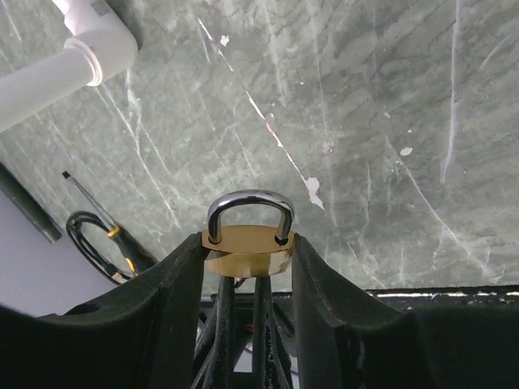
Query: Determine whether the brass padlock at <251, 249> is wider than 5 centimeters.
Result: No
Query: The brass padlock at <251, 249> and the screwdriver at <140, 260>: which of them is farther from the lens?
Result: screwdriver
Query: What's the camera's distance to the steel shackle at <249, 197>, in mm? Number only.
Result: 144
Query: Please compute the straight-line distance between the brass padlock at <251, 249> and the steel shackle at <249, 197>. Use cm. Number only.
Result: 2.1
